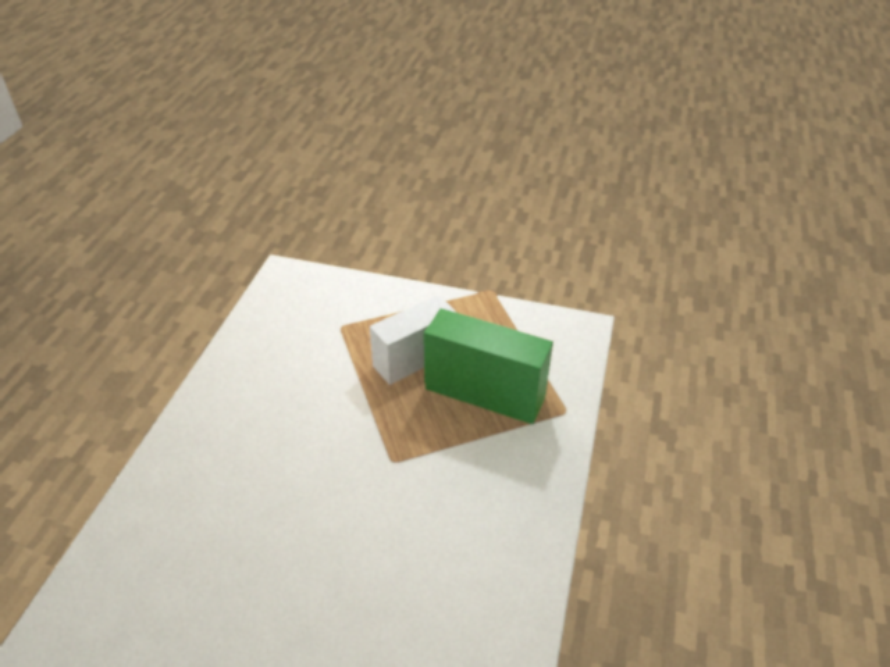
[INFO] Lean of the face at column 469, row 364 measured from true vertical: 0°
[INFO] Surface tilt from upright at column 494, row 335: 90°
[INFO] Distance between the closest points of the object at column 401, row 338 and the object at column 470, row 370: 0.8 cm
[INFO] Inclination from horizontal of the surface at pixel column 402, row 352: 90°
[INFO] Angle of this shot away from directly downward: 46°
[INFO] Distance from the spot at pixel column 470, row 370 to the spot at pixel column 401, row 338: 11.6 cm
